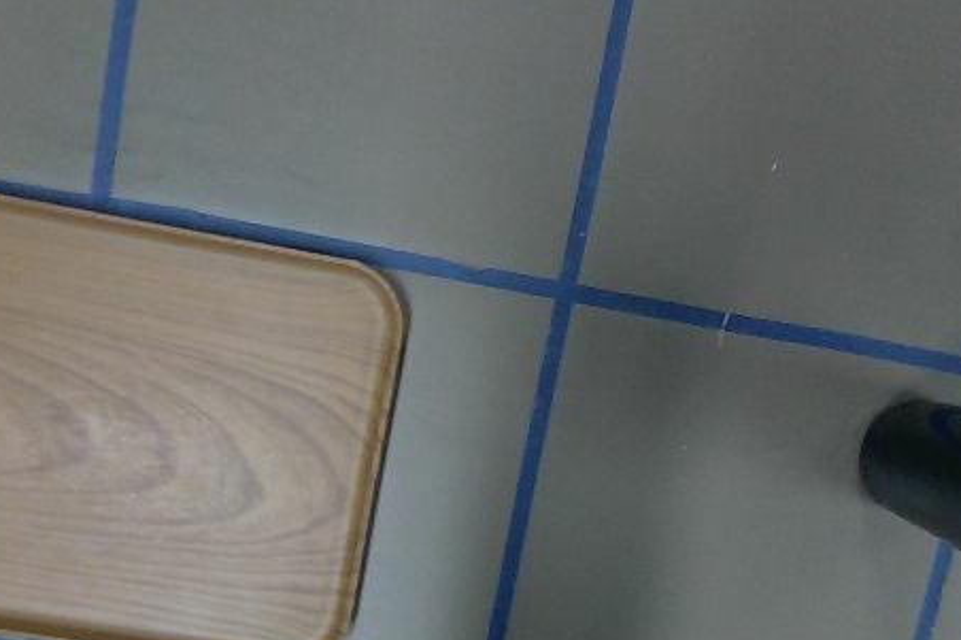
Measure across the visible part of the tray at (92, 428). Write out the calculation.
Physical size ≈ 22.3 cm
Opposite edges: (43, 635), (110, 217)
Size in pixels = √((110 − 43)² + (635 − 217)²) = 423 px
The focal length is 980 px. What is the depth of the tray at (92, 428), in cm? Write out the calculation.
Depth = focal length × physical size ÷ size in pixels = 980 × 22.3 ÷ 423 = 51.7 cm
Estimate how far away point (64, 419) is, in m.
0.51
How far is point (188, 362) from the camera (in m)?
0.51
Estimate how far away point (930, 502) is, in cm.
47.3
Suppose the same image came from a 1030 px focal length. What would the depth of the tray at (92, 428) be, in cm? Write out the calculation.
Depth = focal length × physical size ÷ size in pixels = 1030 × 22.3 ÷ 423 = 54.3 cm
